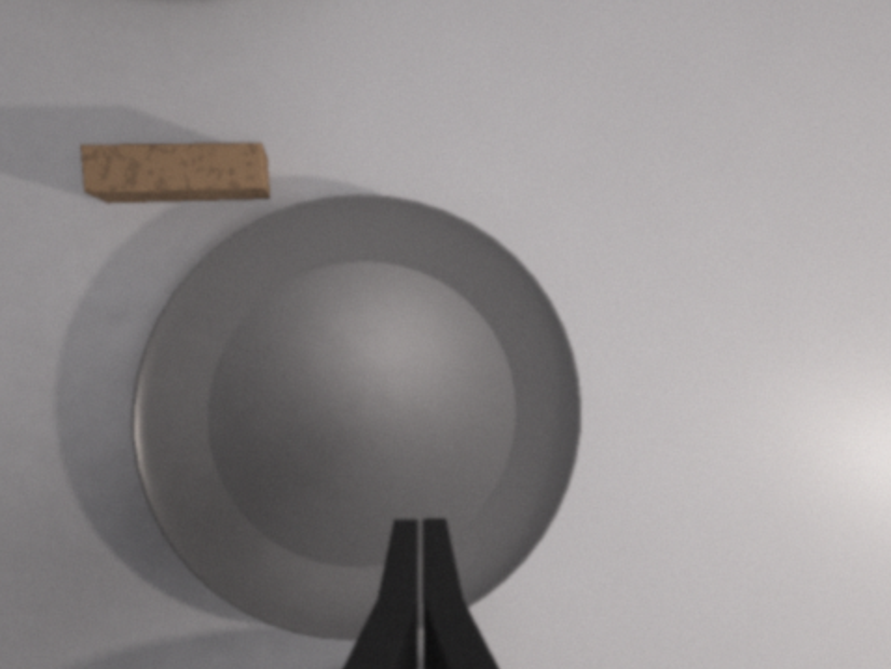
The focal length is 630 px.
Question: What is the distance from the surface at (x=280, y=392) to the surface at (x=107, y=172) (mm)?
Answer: 113

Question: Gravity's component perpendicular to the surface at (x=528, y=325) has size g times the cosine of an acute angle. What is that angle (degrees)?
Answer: 22

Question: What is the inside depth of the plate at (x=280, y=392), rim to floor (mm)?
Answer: 12

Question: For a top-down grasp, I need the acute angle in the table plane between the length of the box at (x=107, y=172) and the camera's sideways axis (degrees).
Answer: 3

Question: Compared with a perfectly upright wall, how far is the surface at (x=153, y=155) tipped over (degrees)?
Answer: 89

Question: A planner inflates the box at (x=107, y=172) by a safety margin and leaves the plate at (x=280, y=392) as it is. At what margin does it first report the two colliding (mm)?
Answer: 8

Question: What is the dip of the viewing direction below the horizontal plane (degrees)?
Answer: 79

